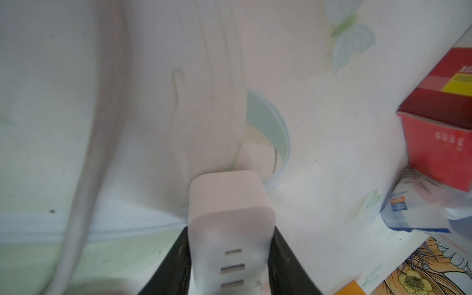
The gap between the jaw tips and the white power strip at (227, 194) is about 3.5 centimetres.
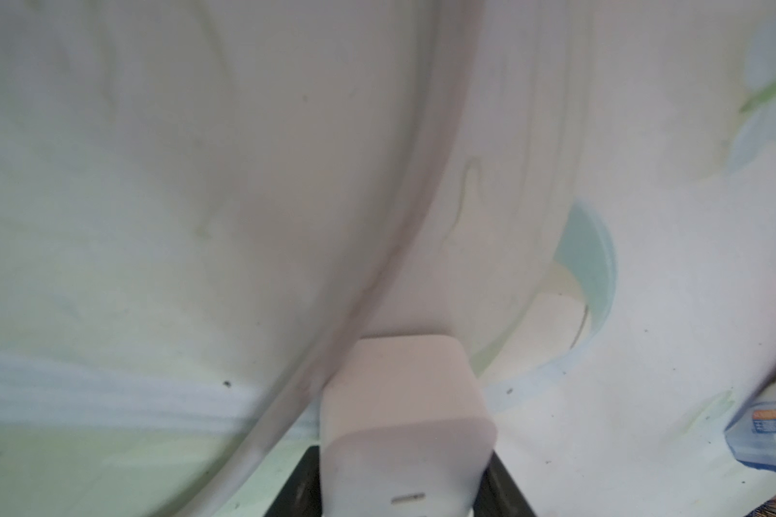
The gap between the jaw tips and the white power strip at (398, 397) is about 3.4 centimetres.
